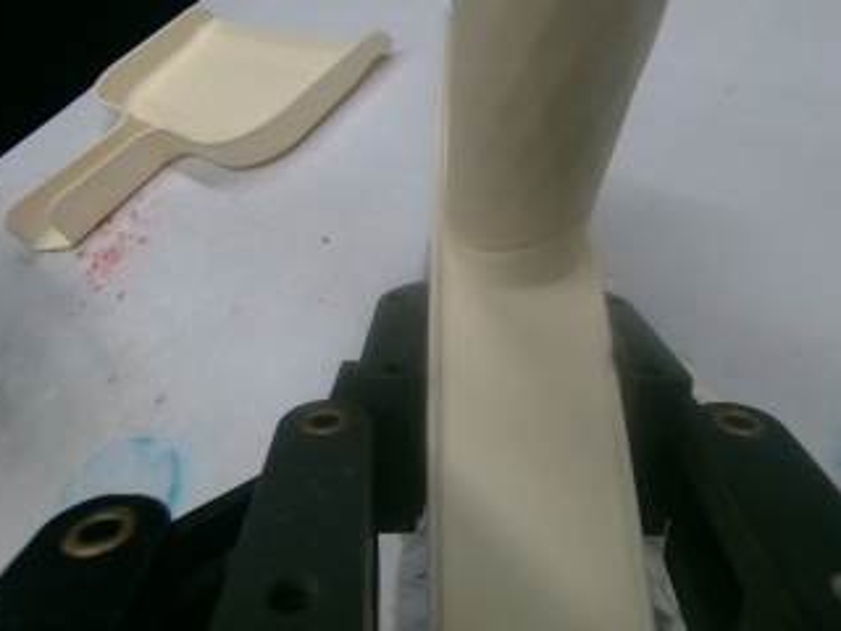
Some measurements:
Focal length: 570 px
Along the image's vertical axis, the handle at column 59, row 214 is displaced from the dustpan in this direction: down.
Carrying the handle to the dustpan means a horizontal move to the right in the frame.
